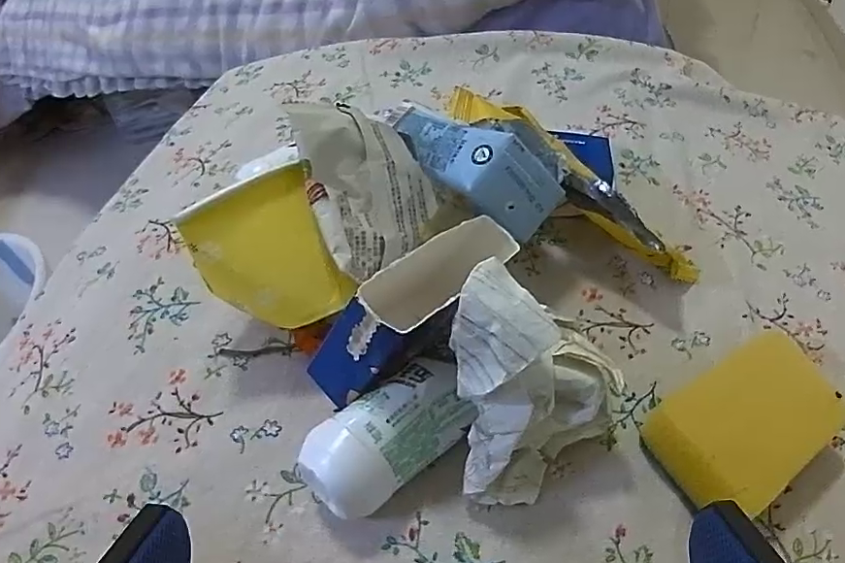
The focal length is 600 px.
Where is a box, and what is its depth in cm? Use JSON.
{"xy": [399, 314], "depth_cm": 20.3}
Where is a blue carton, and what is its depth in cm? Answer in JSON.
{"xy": [485, 164], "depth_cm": 26.1}
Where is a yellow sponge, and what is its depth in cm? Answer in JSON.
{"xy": [743, 427], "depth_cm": 21.8}
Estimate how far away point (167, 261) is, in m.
0.34
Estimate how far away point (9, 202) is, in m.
0.99
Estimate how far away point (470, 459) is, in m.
0.22
